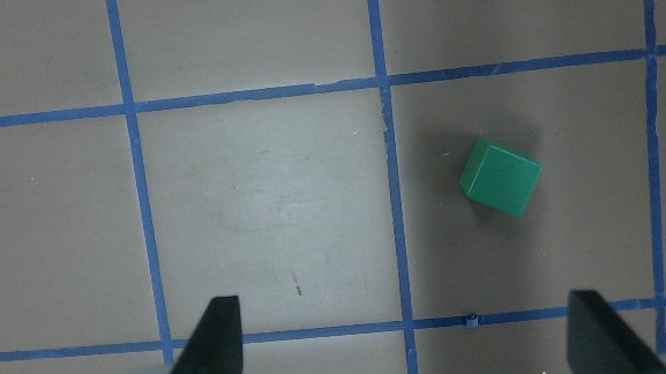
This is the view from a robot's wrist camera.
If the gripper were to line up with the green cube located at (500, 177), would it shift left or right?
right
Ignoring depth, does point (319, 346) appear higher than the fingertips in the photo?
no
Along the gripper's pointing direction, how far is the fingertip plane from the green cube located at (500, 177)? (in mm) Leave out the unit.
287
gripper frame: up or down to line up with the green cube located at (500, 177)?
down
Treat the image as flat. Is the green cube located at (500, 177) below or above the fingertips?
above
